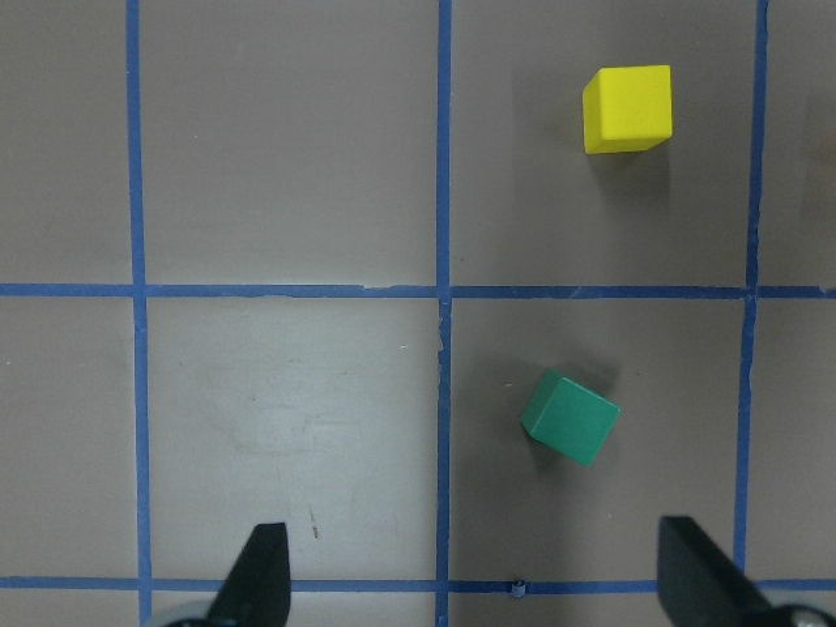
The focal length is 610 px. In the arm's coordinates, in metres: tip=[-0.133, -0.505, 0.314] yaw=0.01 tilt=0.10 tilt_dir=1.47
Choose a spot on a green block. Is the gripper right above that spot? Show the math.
Green block: pixel (570, 416)
Where the gripper would land: (436, 382)
Gap right in the image ~ 0.093 m
Gap up in the image ~ -0.020 m
Image right, in the arm's axes = (cos(yaw), sin(yaw)) = (cos(0.01), sin(0.01)) = (1.000, 0.010)
Image up, in the arm's axes = (-sin(yaw), cos(yaw)) = (-0.010, 1.000)
Move = gap right * image right + gap up * image up = 0.093 * (1.000, 0.010) + (-0.020) * (-0.010, 1.000) = (0.093, -0.019) m
Goal = tip + move = (-0.133, -0.505) + (0.093, -0.019) = (-0.040, -0.524) m
Distance to move = sqrt(0.093**2 + (-0.019)**2) = 0.095 m
Lined up (within 0.02 m)? 0.095 >= 0.02, so no
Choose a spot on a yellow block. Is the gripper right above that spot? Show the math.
Yellow block: pixel (627, 109)
Where the gripper would land: (436, 382)
Gap right in the image ~ 0.134 m
Gap up in the image ~ 0.194 m
Image right, in the arm's axes = (cos(yaw), sin(yaw)) = (cos(0.01), sin(0.01)) = (1.000, 0.010)
Image up, in the arm's axes = (-sin(yaw), cos(yaw)) = (-0.010, 1.000)
Move = gap right * image right + gap up * image up = 0.134 * (1.000, 0.010) + 0.194 * (-0.010, 1.000) = (0.132, 0.195) m
Goal = tip + move = (-0.133, -0.505) + (0.132, 0.195) = (-0.001, -0.310) m
Distance to move = sqrt(0.132**2 + 0.195**2) = 0.235 m
Lined up (within 0.02 m)? 0.235 >= 0.02, so no
